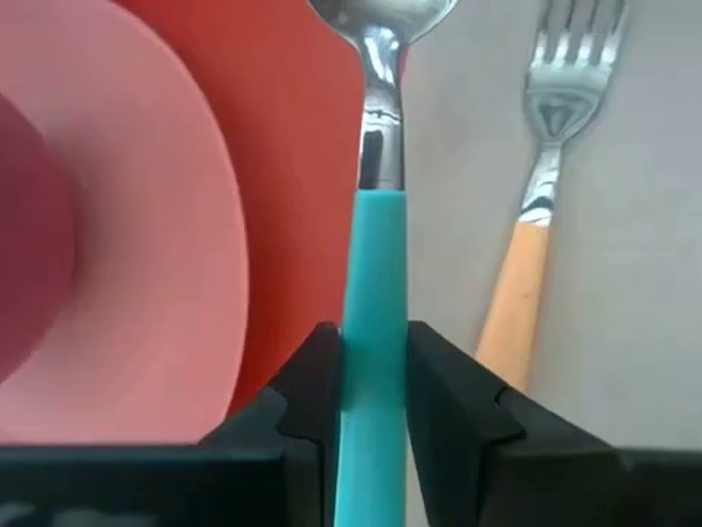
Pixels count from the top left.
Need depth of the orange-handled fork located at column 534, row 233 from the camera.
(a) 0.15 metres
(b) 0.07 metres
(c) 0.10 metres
(a)
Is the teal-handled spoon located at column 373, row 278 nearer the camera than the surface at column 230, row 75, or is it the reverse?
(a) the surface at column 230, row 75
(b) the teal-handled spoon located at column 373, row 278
(b)
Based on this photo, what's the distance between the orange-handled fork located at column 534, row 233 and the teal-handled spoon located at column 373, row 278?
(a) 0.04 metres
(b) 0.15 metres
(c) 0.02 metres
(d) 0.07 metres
(d)
